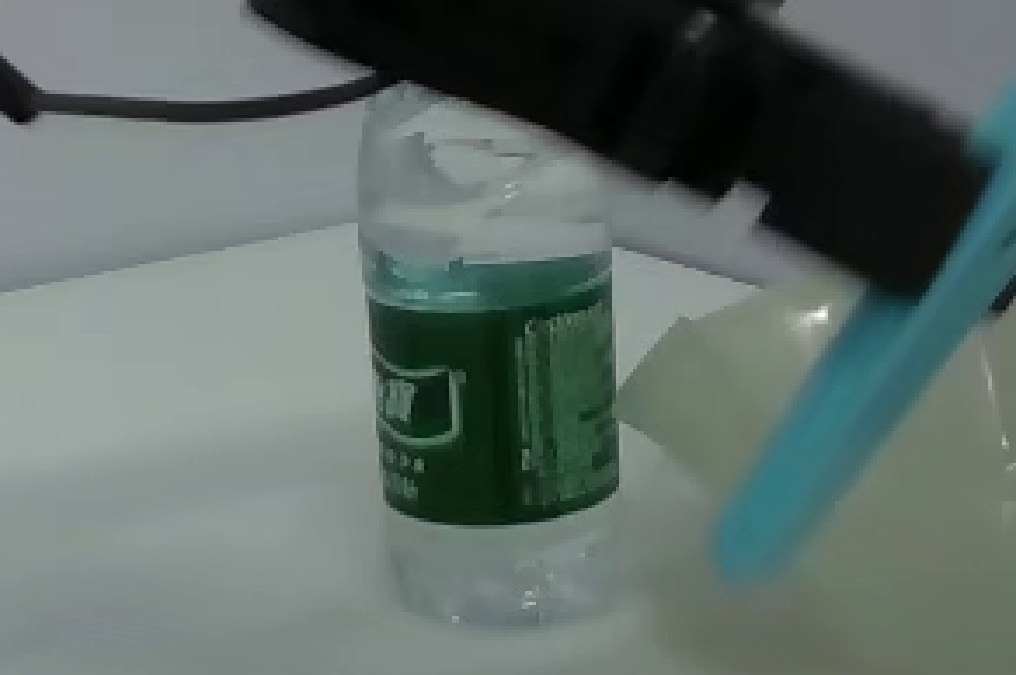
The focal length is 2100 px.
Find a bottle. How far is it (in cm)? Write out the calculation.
Location: (481, 217)
Edges: (375, 360), (615, 351)
Span in pixels = sqrt((615 - 375)^2 + (360 - 351)^2) = 240 px
Real span: about 5.6 cm
Distance = focal length * real span / span in pixels = 2100 * 5.6 / 240 = 49.0 cm
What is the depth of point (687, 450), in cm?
49.6
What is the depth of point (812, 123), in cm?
30.7
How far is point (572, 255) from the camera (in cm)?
48.1
